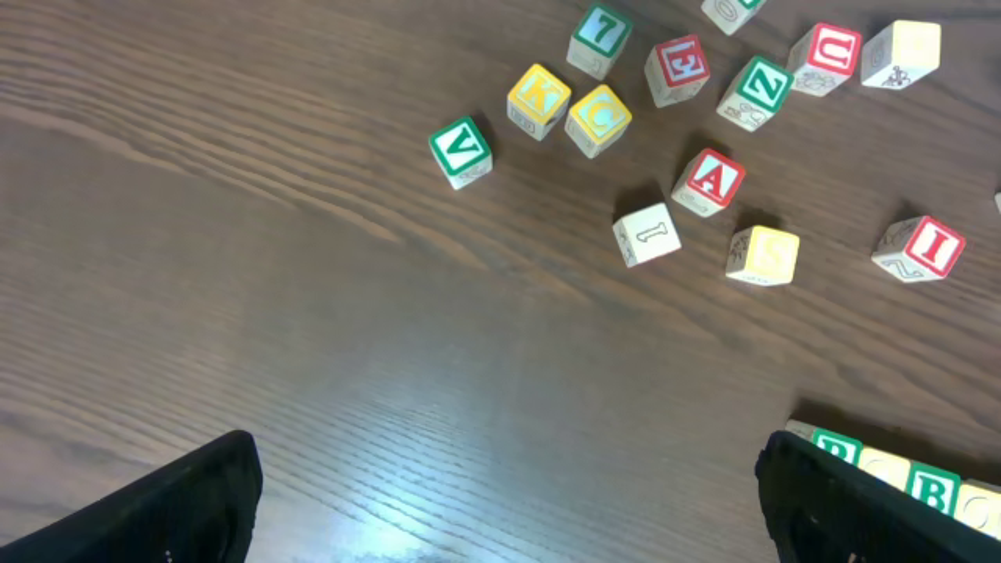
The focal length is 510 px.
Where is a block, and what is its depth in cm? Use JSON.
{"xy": [918, 249], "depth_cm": 31.0}
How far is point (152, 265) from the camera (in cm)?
34.2
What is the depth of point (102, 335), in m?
0.338
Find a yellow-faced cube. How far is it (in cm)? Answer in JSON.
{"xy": [762, 247], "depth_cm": 31.0}
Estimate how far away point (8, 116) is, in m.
0.351
